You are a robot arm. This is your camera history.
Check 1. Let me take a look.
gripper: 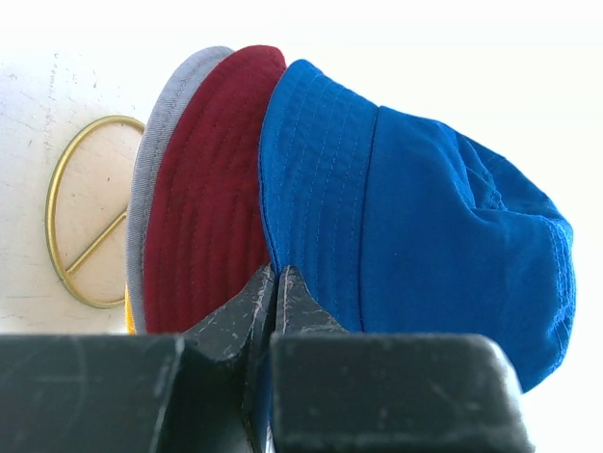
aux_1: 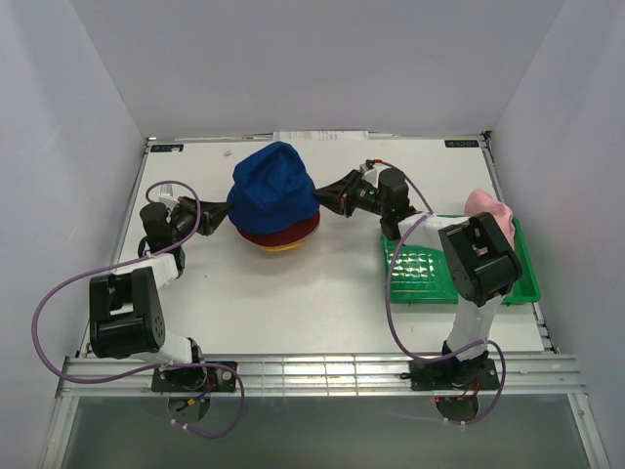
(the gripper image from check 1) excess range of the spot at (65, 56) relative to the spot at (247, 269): 7.1 cm.
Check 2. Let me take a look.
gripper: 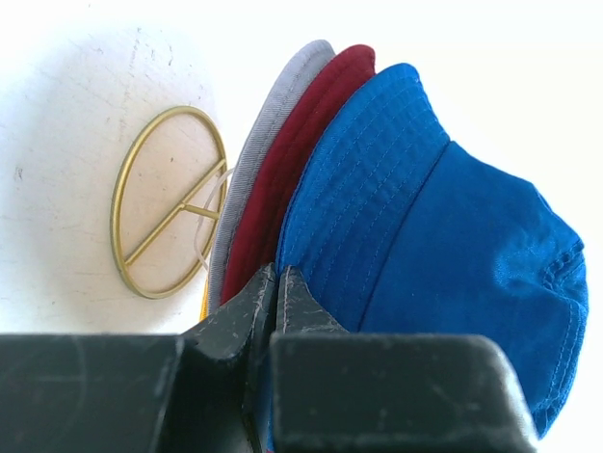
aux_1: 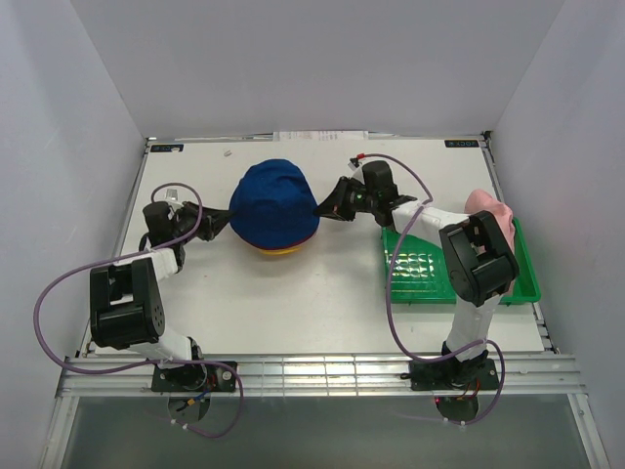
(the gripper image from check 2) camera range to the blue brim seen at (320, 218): 15.8 cm.
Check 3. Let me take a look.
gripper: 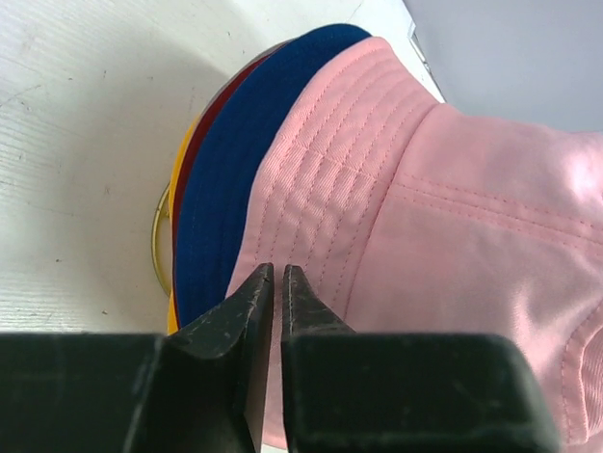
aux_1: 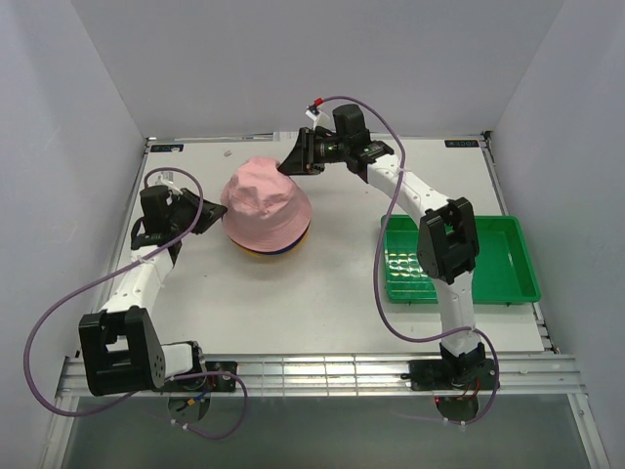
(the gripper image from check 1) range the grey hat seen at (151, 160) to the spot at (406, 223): 11.6 cm.
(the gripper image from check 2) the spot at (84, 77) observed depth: 18.1 cm.
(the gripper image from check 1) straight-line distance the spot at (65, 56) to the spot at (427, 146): 21.6 cm.
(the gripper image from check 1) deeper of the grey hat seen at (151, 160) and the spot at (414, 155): The spot at (414, 155).
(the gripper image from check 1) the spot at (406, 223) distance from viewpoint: 17.7 cm.
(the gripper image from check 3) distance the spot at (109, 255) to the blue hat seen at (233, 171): 14.1 cm.
